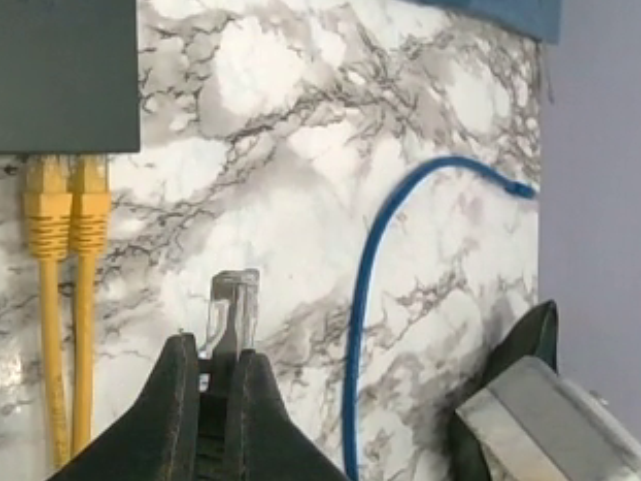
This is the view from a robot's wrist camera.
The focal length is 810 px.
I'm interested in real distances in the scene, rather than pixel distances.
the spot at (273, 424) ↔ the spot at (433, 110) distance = 43.0 cm
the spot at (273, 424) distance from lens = 10.3 cm
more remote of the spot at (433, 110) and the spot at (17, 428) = the spot at (433, 110)
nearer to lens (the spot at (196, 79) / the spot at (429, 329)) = the spot at (196, 79)
